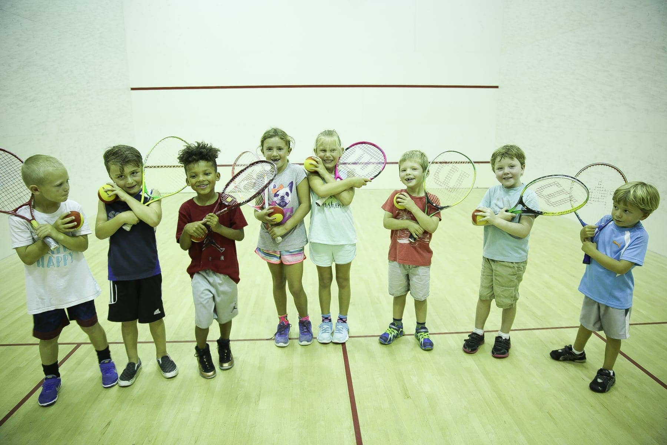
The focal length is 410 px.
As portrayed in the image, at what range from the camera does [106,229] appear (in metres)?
1.52

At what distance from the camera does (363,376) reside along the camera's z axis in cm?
177

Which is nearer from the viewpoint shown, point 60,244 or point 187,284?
point 60,244

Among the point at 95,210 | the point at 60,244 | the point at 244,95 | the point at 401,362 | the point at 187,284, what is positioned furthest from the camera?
the point at 244,95

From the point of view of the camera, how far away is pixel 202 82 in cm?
547

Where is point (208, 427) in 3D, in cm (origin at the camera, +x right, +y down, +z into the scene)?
(-45, 74, 149)

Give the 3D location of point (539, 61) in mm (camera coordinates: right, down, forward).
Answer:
(2386, -1858, 4766)

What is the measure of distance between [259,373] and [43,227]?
39.7 inches

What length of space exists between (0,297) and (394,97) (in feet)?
15.6

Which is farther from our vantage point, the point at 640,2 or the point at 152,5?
the point at 152,5

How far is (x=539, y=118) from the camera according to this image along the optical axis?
484 centimetres

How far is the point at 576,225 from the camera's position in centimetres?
420

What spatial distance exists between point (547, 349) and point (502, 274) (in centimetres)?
51

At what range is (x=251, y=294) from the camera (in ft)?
8.66

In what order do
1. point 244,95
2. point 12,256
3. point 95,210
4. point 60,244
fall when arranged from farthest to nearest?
point 244,95, point 95,210, point 12,256, point 60,244

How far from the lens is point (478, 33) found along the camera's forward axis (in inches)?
219

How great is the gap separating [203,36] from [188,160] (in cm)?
456

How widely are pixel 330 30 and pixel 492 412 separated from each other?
16.8 feet

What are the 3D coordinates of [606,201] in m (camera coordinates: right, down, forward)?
(2.53, -0.19, 3.82)

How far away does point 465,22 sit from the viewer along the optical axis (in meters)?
5.52

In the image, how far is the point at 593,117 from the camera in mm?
3961

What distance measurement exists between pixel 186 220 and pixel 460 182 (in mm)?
1597

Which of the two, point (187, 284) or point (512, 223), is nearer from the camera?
point (512, 223)
